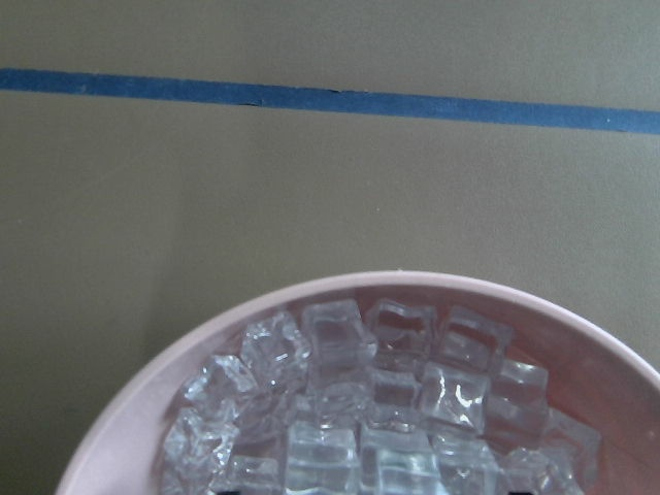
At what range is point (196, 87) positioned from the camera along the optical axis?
221 millimetres

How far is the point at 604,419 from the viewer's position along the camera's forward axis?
16.5 centimetres

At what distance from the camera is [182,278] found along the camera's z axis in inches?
8.87

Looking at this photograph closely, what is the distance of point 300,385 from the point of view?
0.17 meters

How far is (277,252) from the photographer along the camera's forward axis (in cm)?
22.4

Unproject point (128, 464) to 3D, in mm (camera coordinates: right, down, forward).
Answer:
(-68, 73, 159)

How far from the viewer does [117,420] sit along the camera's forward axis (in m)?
0.13

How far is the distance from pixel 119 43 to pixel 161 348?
14.4cm

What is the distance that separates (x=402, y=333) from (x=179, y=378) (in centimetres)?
7.8

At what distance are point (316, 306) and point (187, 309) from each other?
0.09 m

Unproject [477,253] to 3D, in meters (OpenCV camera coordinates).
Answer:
(0.068, 0.003, 0.222)

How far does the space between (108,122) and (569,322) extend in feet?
0.68

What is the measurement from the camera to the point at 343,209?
0.22 metres

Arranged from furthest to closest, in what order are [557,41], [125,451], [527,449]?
[557,41] > [527,449] > [125,451]

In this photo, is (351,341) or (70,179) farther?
(70,179)

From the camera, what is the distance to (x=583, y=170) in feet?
0.72

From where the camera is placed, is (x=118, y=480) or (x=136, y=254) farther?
(x=136, y=254)

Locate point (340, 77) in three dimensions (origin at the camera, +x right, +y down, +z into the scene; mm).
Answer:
(4, -77, 219)

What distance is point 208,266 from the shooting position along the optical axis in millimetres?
225

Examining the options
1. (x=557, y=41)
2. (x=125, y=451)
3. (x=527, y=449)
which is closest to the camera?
(x=125, y=451)

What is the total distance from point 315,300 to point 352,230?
0.07 meters

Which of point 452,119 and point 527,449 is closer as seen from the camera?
point 527,449

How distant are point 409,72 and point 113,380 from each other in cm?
20.1
